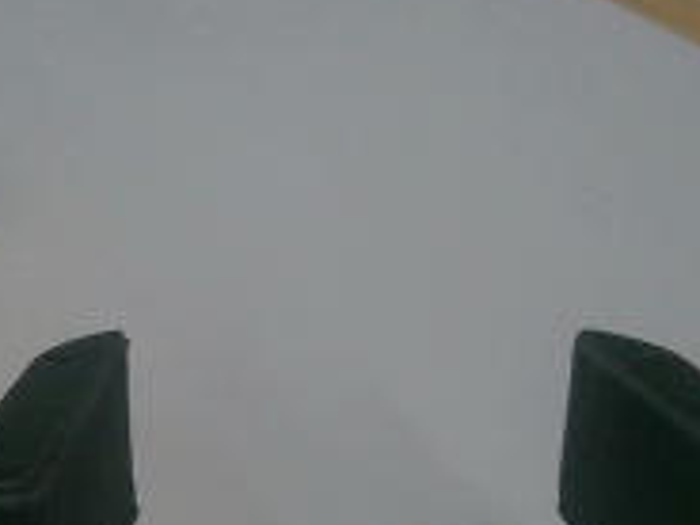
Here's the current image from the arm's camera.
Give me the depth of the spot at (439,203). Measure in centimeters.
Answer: That's 33.4 cm.
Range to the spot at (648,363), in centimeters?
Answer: Roughly 9.5 cm from the viewpoint.
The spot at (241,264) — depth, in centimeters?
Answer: Estimated at 29.8 cm.
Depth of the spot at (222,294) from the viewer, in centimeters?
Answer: The camera is 28.6 cm from the spot at (222,294).
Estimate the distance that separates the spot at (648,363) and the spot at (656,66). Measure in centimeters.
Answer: 36.4 cm
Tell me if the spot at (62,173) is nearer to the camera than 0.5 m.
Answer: Yes
